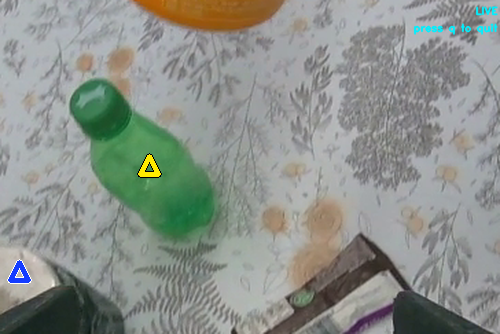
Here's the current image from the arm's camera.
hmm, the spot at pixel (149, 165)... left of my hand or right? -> left
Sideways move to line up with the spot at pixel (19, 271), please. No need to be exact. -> left: 140 mm
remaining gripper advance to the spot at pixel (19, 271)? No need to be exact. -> 120 mm
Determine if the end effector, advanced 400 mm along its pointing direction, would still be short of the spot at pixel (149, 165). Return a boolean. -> false
